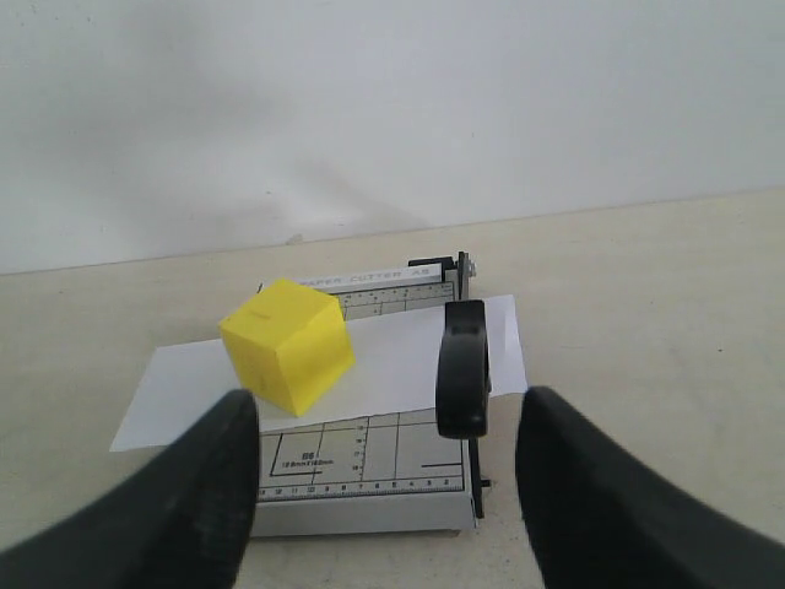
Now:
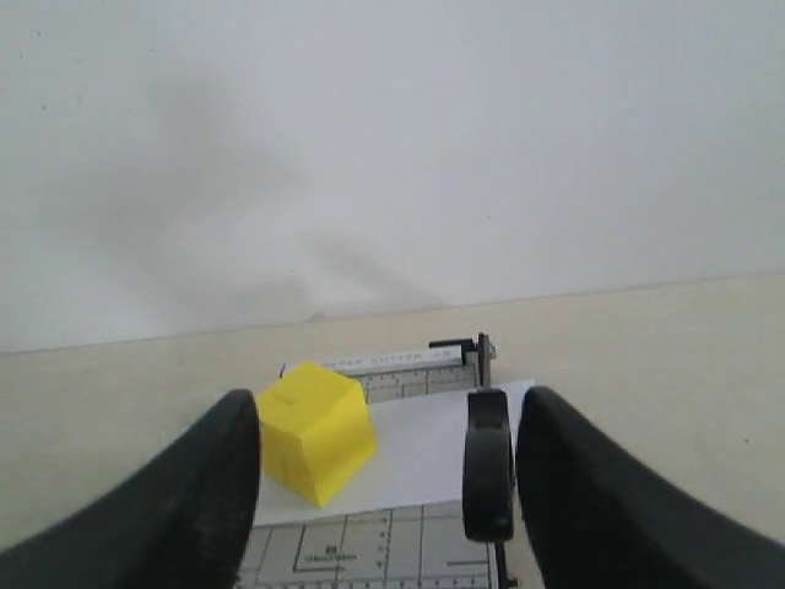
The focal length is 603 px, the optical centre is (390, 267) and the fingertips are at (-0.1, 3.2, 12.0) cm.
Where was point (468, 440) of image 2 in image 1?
[443, 346]
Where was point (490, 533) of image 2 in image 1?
[463, 430]
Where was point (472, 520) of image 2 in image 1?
[445, 418]
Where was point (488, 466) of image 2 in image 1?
[463, 368]
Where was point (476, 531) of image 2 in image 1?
[449, 429]
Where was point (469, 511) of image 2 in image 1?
[442, 410]
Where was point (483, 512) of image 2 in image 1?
[457, 410]
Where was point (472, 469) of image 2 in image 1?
[447, 371]
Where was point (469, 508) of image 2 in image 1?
[442, 407]
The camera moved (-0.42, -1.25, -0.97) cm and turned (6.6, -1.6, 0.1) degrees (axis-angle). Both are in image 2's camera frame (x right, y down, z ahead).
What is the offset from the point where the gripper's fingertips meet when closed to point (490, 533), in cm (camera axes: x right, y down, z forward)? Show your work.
Match in image 1: (463, 430)
Lens distortion: small
Corrected for the turn = (463, 430) rotated by (-6.6, 1.6, -0.1) degrees = (484, 508)
Parallax in y = 508 - 533 = -25 px
Pixels from centre = 508 - 267 = 241 px
Depth = (focal length * move down - pixels from centre * move ahead) / parallax = (603 * (-1.25) - 241 * (-0.97)) / (-25) = (-753.75 - (-233.77)) / (-25) = -519.98 / (-25) = 20.8 cm
Right of the camera = (x - centre x) * depth / focal length = (490 - 390) * 20.8 / 603 = 3.4 cm
Down from the camera = (y - centre y) * depth / focal length = (533 - 267) * 20.8 / 603 = 9.2 cm
Offset = (right, down, depth) - fingertips = (3.4, 9.2, 20.8) - (-0.1, 3.2, 12.0) = (3.5, 6.0, 8.8) cm
Would closing now pinch that exact spot? no
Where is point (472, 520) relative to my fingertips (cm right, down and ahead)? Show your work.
Match in image 1: (445, 418)
Lens distortion: small
Corrected for the turn = (445, 418) rotated by (-6.6, 1.6, -0.1) degrees = (465, 495)
Parallax in y = 495 - 520 = -25 px
Pixels from centre = 495 - 267 = 228 px
Depth = (focal length * move down - pixels from centre * move ahead) / parallax = (603 * (-1.25) - 228 * (-0.97)) / (-25) = (-753.75 - (-221.16)) / (-25) = -532.59 / (-25) = 21.3 cm
Right of the camera = (x - centre x) * depth / focal length = (472 - 390) * 21.3 / 603 = 2.9 cm
Down from the camera = (y - centre y) * depth / focal length = (520 - 267) * 21.3 / 603 = 8.9 cm
Offset = (right, down, depth) - fingertips = (2.9, 8.9, 21.3) - (-0.1, 3.2, 12.0) = (3.0, 5.7, 9.3) cm
Would closing now pinch that exact spot? no
